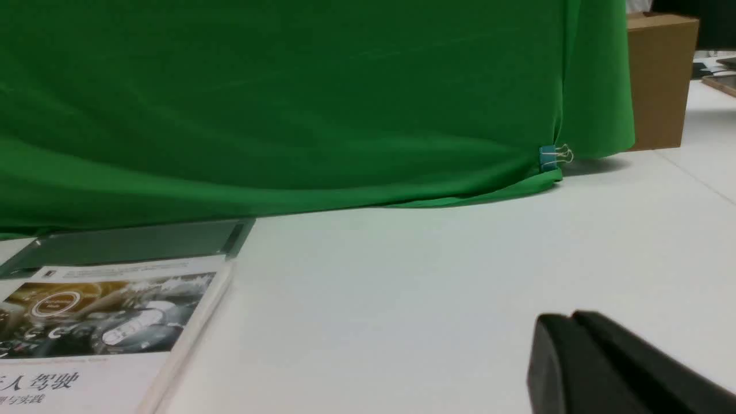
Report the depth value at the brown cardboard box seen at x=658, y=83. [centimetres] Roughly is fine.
About 66 cm.
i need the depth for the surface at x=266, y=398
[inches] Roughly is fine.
About 14 in.
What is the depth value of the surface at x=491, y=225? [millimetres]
About 564 mm.
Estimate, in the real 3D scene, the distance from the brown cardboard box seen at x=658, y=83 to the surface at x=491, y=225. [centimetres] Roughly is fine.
About 31 cm.
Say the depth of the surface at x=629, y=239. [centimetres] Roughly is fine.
About 50 cm.
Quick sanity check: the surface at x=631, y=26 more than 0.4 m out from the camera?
Yes.
